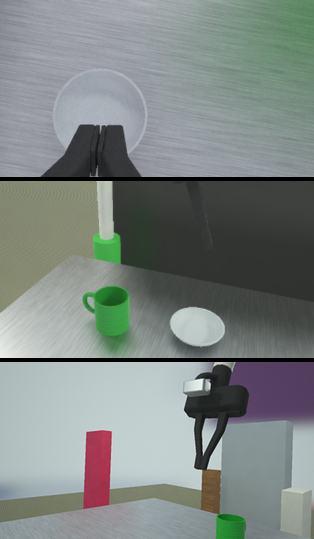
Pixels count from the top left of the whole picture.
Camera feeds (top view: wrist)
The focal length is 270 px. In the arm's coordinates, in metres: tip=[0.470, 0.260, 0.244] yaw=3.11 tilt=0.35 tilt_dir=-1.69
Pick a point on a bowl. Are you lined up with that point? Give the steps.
Bowl: pixel (101, 105)
Going straight down, the gripper lands at: (107, 116)
Gap right in the picture: about -0.008 m
Gap up in the picture: about 0.014 m
Picture right, in the arm's axes = (cos(yaw), sin(yaw)) = (cos(3.11), sin(3.11)) = (-1.000, 0.032)
Picture up, in the arm's axes = (-sin(yaw), cos(yaw)) = (-0.032, -1.000)
Move = gap right * picture right + gap up * picture up = -0.008 * (-1.000, 0.032) + 0.014 * (-0.032, -1.000) = (0.008, -0.014) m
Goal = tip + move = (0.470, 0.260) + (0.008, -0.014) = (0.478, 0.246) m
Length of the move = sqrt(0.008^2 + (-0.014)^2) = 0.016 m
Lined up (within 0.02 m)? 0.016 < 0.02, so yes
